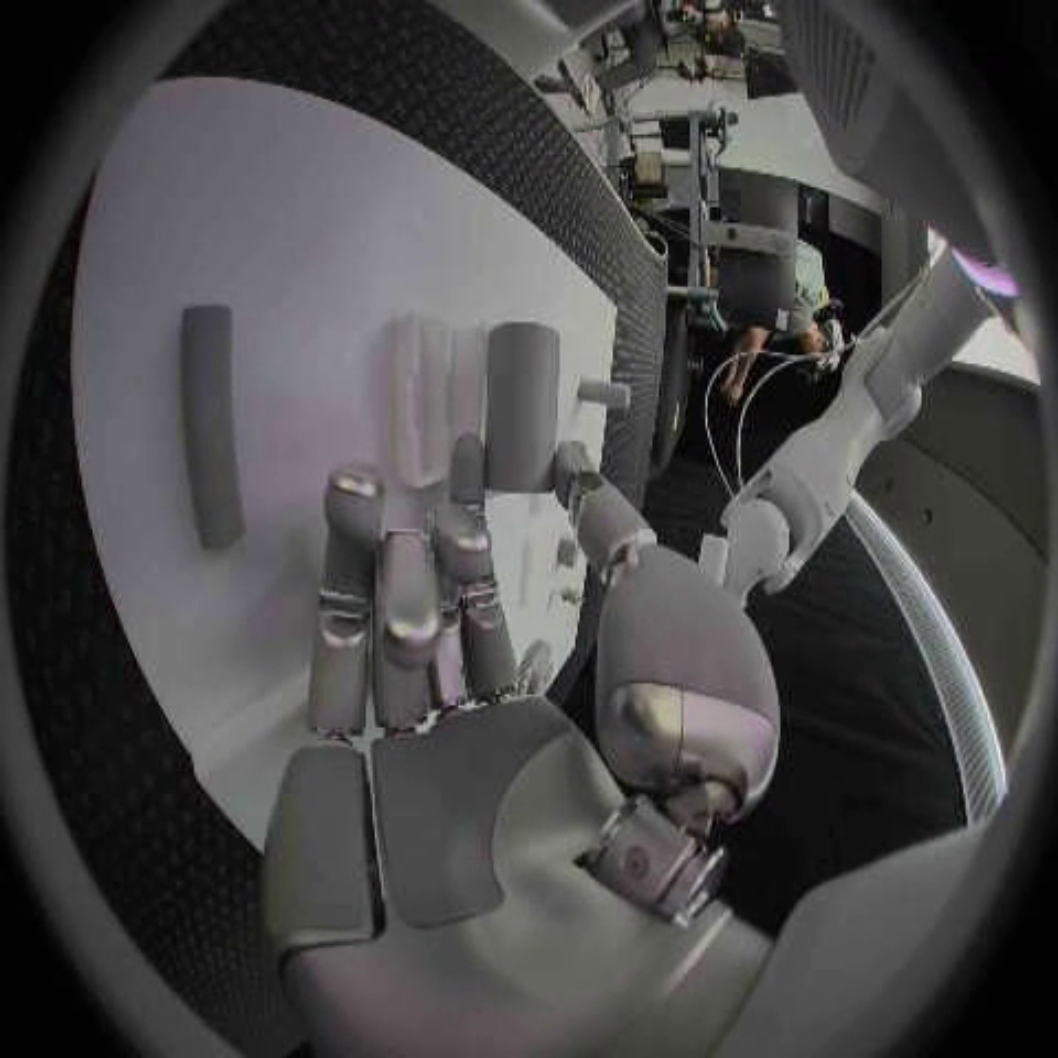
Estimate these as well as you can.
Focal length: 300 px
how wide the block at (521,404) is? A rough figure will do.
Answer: 0.03 m
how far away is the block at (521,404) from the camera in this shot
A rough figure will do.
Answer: 0.13 m
